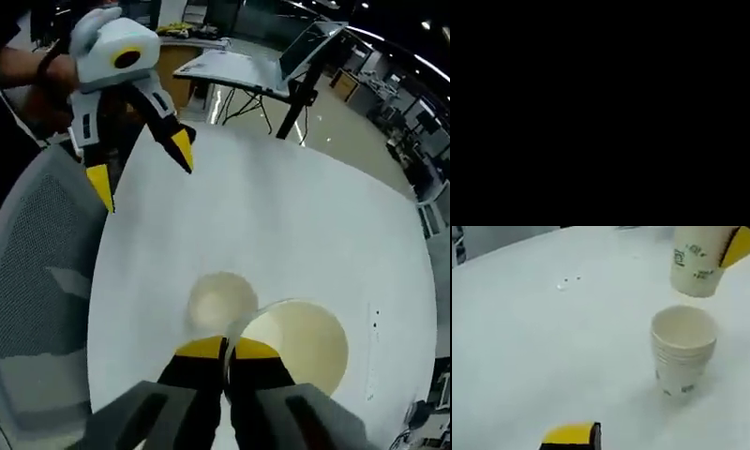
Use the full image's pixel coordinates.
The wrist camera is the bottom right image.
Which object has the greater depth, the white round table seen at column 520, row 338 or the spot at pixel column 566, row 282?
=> spot at pixel column 566, row 282
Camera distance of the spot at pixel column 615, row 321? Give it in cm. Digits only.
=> 44.6
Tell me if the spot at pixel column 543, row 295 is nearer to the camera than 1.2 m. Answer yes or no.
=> yes
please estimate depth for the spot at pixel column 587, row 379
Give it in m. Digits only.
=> 0.349
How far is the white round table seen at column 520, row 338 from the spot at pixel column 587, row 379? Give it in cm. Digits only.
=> 18.3
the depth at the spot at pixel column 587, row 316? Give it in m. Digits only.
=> 0.473
